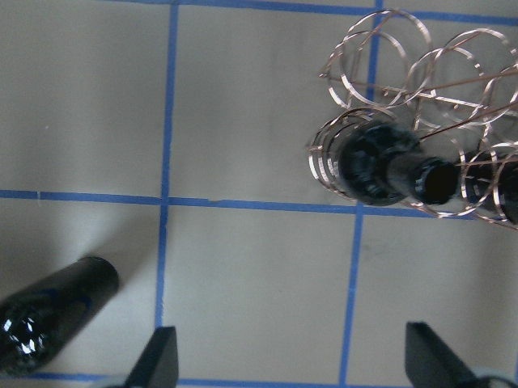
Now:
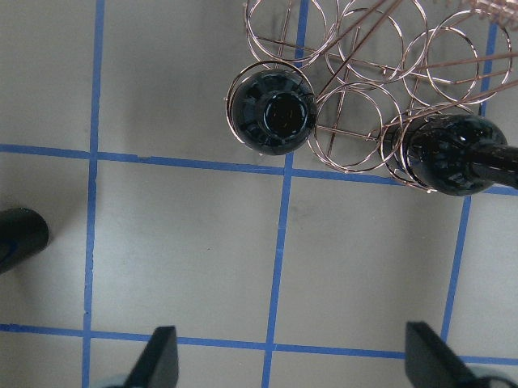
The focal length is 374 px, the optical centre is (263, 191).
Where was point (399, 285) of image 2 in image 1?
[472, 321]
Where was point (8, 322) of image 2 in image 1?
[76, 372]
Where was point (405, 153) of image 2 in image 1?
[500, 193]
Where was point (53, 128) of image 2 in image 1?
[123, 175]
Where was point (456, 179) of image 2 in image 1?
out of view
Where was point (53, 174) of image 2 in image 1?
[123, 220]
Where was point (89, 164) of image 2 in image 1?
[160, 210]
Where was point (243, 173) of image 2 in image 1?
[313, 213]
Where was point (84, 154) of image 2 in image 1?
[155, 200]
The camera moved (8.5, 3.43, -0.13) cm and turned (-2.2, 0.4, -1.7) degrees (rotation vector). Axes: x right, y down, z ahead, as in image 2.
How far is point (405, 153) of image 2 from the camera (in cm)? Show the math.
In image 1: (500, 193)
Lens distortion: small
With the camera's turn undone = (500, 193) rotated by (2.2, -0.4, 1.7) degrees = (496, 186)
Disparity in x = 496 - 405 = 91 px
Pixels from centre = 496 - 263 = 233 px
Depth = (focal length * move right - pixels from centre * move ahead) / disparity = (374 * 8.5 - 233 * (-0.13)) / 91 = (3179 - (-30.29)) / 91 = 3209.29 / 91 = 35.3 cm
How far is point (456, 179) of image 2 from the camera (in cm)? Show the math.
In image 1: out of view, so can't triangulate
Estimated depth ~ 29.4 cm
